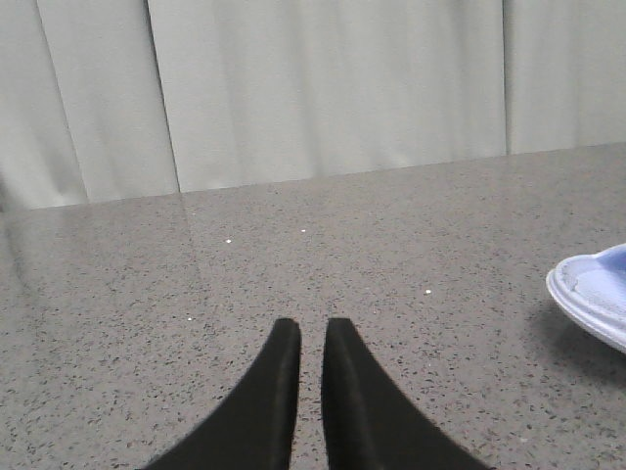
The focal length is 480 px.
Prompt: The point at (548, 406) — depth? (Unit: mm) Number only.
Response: 225

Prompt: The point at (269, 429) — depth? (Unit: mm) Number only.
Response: 70

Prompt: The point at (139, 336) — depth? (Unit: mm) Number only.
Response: 319

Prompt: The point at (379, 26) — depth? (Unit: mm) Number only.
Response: 593

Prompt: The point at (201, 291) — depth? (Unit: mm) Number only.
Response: 368

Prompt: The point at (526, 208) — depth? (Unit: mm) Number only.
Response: 456

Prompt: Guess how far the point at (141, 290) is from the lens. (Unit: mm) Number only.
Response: 381

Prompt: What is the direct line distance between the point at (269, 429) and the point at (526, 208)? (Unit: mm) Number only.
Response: 439

